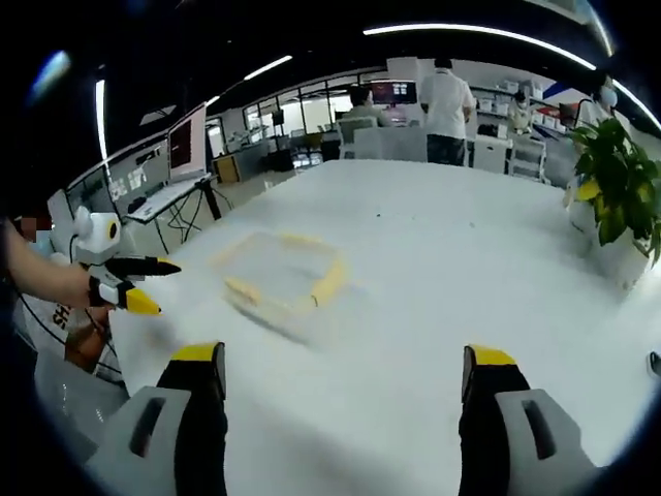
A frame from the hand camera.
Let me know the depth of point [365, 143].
126.4 cm
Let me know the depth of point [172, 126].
57.8 cm
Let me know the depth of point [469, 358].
8.6 cm
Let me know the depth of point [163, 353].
23.0 cm
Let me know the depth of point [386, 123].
222.6 cm
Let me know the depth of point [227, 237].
51.8 cm
